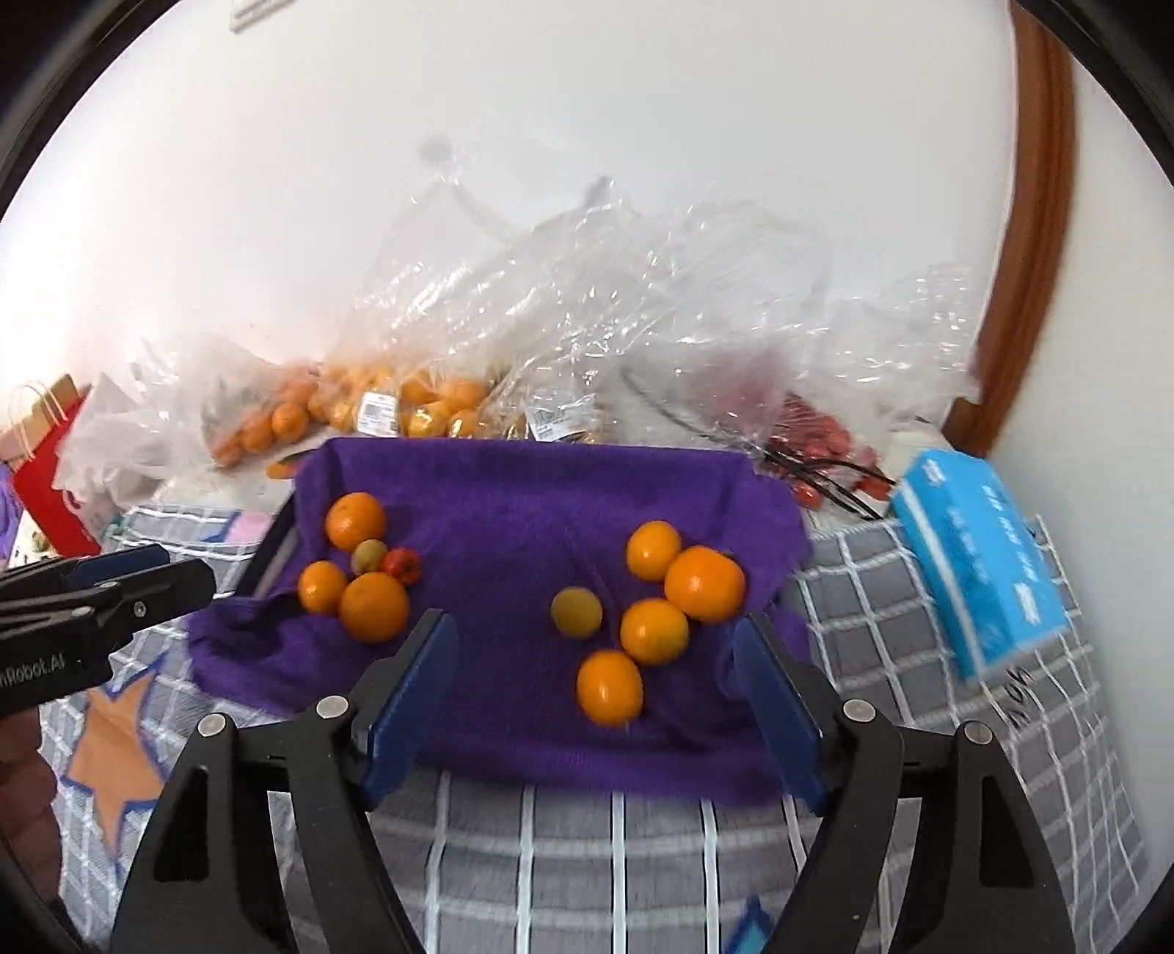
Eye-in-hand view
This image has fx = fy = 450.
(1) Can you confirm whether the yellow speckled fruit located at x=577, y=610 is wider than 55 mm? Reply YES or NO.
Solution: NO
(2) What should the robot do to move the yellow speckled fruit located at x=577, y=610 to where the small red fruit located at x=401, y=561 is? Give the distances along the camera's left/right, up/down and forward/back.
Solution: left by 107 mm, up by 21 mm, forward by 21 mm
